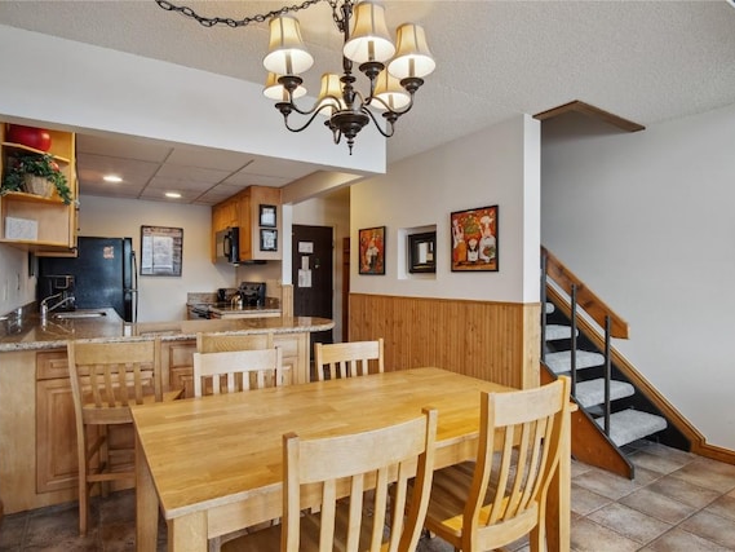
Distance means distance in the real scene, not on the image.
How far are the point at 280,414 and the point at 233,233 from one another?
3.43m

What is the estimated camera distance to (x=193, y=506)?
1.02m

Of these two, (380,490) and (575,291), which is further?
(575,291)

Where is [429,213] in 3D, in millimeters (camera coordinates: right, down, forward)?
(563, -563, 4049)

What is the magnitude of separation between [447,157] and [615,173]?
4.60ft

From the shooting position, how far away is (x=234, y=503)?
1.09 meters

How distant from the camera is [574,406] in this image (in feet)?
5.38

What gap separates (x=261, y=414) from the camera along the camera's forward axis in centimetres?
166

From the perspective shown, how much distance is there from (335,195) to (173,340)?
426 cm

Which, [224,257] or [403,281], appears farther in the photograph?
[224,257]

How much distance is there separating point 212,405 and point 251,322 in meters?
1.59

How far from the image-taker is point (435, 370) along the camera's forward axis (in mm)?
2446

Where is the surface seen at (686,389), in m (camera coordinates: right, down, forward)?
(2.36, 0.84, 3.28)

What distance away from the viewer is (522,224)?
3.18 meters

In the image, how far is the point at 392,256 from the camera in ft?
15.0

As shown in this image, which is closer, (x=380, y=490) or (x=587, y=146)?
(x=380, y=490)

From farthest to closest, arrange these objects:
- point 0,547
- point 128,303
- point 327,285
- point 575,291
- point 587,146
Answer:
1. point 327,285
2. point 128,303
3. point 587,146
4. point 575,291
5. point 0,547

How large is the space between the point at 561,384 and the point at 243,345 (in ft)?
4.94

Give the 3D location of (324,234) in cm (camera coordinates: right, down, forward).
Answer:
(-62, -60, 646)

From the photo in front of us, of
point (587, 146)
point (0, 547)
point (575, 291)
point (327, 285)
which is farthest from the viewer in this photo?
point (327, 285)

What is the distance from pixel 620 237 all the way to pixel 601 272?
33cm

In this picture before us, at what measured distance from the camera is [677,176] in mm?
3328

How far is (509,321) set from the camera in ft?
10.7
